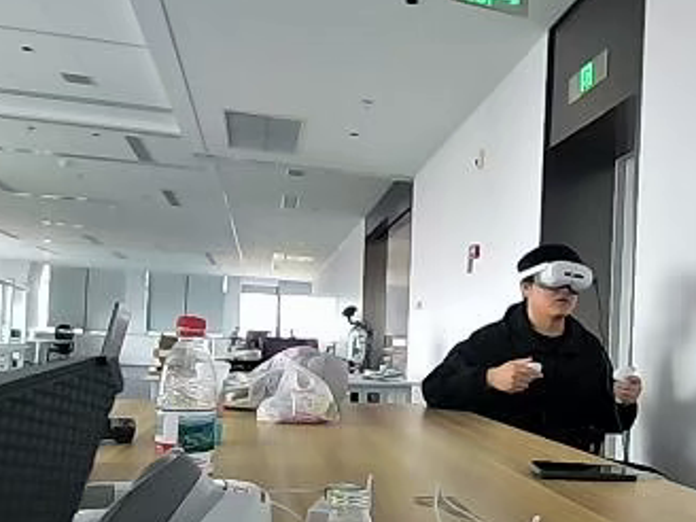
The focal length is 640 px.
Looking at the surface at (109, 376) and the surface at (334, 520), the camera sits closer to the surface at (109, 376).
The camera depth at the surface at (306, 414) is 1.447 meters.
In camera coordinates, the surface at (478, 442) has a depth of 1.214 meters.
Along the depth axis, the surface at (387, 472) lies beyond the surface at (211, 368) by 0.206 meters.
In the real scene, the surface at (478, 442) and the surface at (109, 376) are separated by 1.211 meters, point to point.
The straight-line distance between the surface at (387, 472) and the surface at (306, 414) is 0.546 meters.
